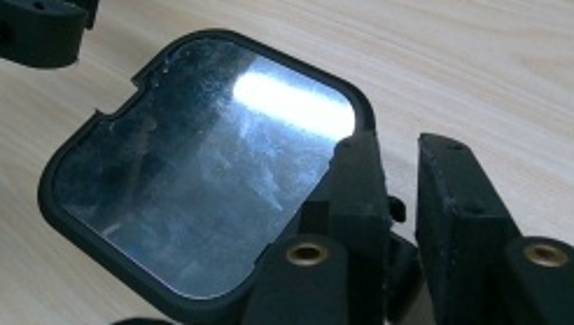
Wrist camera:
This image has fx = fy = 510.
depth of point (x=500, y=239)
(in inches) Just the number.
=> 2.8
Out of point (x=260, y=52) and point (x=572, y=162), which one is the farther away?
=> point (x=572, y=162)
Let me know whether point (x=365, y=190) is farther from the camera than 2.1 inches. Answer yes or no.
=> yes
Looking at this photo, is point (x=246, y=104) farther from the camera than point (x=64, y=263)? Answer yes or no.
=> no
